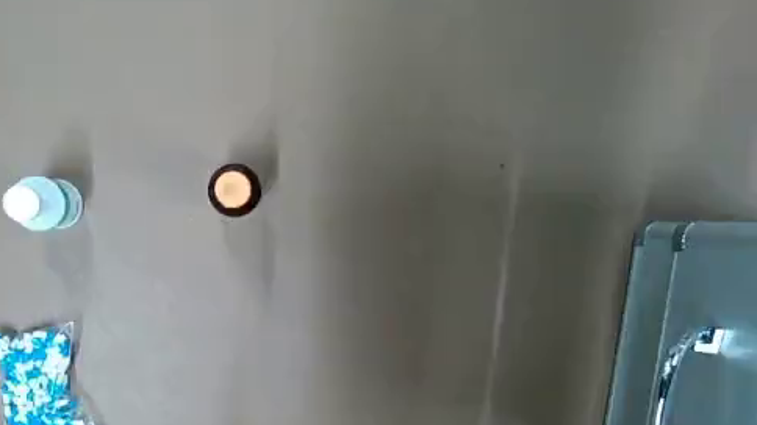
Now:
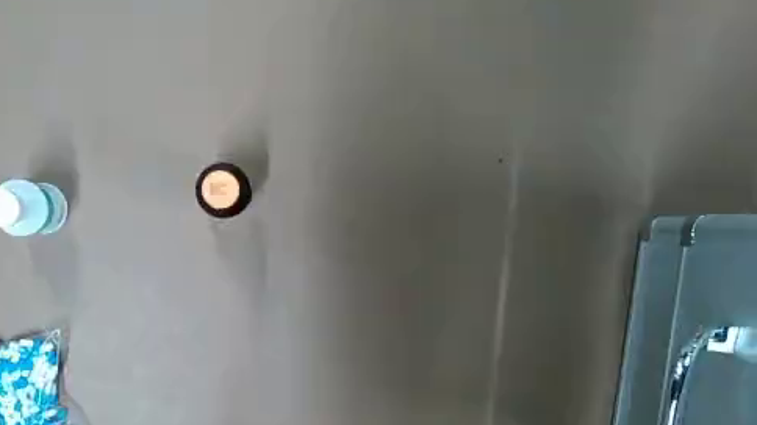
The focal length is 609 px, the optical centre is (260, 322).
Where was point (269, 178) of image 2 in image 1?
[279, 179]
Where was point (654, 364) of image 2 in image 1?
[645, 365]
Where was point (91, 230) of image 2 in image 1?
[105, 226]
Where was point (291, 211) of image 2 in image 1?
[299, 211]
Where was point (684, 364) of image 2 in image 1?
[671, 364]
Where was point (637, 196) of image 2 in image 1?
[632, 202]
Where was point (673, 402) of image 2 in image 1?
[661, 400]
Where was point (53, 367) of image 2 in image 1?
[66, 358]
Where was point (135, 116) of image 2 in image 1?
[149, 116]
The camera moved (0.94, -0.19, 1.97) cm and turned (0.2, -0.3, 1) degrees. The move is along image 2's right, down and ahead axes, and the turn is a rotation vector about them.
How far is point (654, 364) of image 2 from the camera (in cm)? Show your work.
In image 1: (645, 365)
Lens distortion: small
Without the rotation = (645, 365) rotated by (-0.2, 0.3, -1) degrees = (650, 361)
Shift in x = 650 - 654 = -4 px, too small to triangulate
Estimated depth ≈ 51.6 cm
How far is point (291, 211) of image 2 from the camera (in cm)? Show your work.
In image 1: (299, 211)
Lens distortion: small
Without the rotation = (299, 211) rotated by (-0.2, 0.3, -1) degrees = (300, 212)
Shift in x = 300 - 291 = 9 px, too small to triangulate
Estimated depth ≈ 56.0 cm
